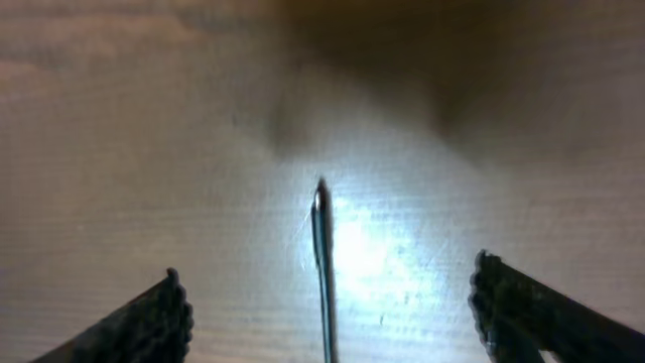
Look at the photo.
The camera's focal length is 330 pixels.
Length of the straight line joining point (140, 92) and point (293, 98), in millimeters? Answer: around 72 millimeters
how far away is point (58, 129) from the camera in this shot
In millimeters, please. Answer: around 163 millimeters
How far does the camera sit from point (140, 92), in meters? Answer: around 0.149 meters
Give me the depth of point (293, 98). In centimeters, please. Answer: around 13.7 centimeters
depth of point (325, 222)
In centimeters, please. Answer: around 15.2 centimeters
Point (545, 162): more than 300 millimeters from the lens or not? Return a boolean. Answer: false
